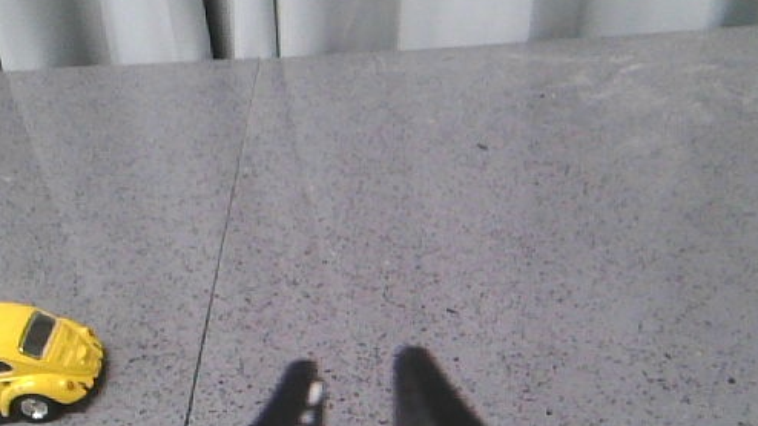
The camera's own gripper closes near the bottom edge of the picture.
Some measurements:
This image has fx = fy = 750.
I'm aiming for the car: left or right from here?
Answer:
Left.
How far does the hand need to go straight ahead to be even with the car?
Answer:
0.177 meters.
